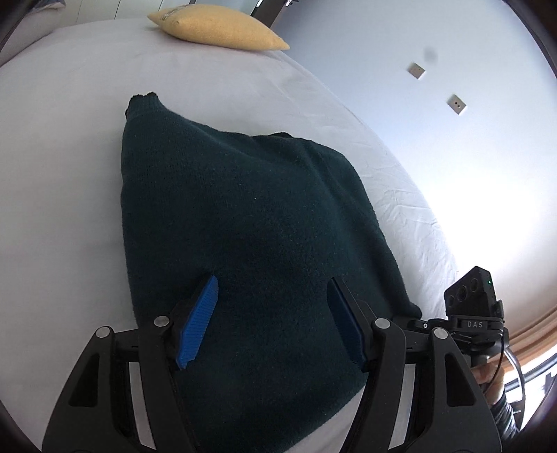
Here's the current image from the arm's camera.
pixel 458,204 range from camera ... 119.6 centimetres.
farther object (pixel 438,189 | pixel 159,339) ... Pixel 438,189.
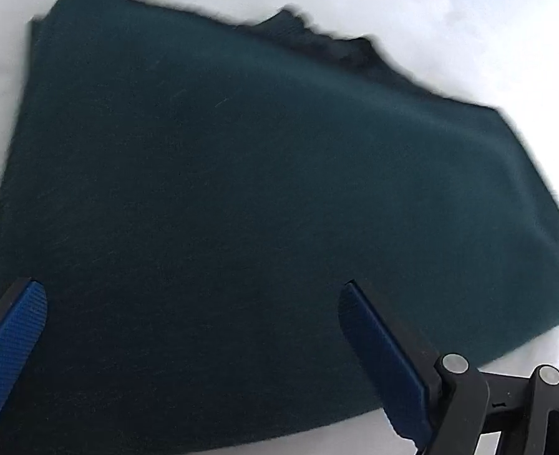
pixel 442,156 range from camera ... 29.6 centimetres.
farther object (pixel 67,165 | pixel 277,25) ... Pixel 277,25.
